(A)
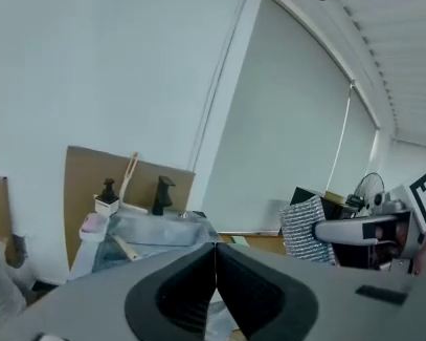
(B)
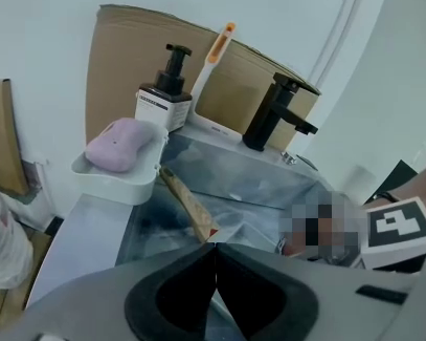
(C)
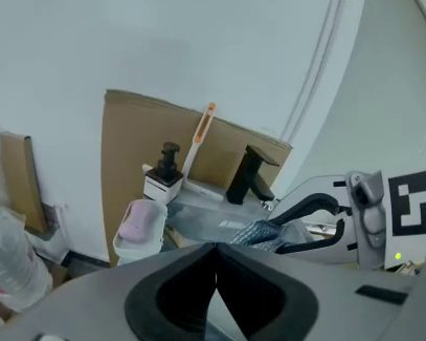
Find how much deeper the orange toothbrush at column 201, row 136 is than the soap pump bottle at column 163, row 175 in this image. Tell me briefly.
Just about 8.3 centimetres.
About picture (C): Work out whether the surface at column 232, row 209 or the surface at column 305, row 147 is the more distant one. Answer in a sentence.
I'd go with the surface at column 305, row 147.
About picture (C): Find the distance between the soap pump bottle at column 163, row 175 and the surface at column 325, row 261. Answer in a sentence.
That's roughly 31.6 centimetres.
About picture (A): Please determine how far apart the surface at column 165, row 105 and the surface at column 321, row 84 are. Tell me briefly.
Close to 157.4 centimetres.
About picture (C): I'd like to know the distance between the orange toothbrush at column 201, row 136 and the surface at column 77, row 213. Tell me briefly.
67.7 centimetres
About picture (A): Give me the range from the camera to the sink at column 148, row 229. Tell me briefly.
Roughly 62.7 centimetres.
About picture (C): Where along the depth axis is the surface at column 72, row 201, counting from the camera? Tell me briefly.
Looks like 54.7 centimetres.
